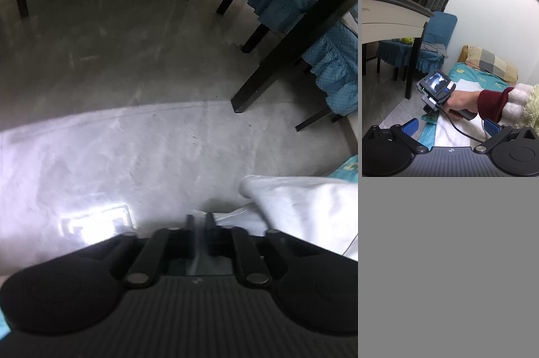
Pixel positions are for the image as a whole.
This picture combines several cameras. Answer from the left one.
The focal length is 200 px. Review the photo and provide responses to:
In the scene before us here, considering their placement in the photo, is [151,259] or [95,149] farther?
[95,149]

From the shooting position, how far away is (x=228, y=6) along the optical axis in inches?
32.31

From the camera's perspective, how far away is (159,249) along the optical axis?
77 millimetres

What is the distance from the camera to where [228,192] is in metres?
0.561

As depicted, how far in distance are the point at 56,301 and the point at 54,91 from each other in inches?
24.78

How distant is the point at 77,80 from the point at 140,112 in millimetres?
237

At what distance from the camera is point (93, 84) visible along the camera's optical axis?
529 mm

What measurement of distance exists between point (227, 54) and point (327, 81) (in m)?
0.413

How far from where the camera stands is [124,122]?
530mm

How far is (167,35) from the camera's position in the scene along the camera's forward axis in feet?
2.162

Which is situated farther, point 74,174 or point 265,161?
point 265,161

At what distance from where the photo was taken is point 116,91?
1.790ft

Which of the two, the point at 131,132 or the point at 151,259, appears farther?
the point at 131,132

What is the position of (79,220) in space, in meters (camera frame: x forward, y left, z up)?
(0.435, 0.234, -0.099)

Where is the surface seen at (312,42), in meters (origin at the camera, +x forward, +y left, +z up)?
(0.320, -0.304, 0.319)

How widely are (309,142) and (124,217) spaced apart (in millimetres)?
743

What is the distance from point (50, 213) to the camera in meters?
0.415
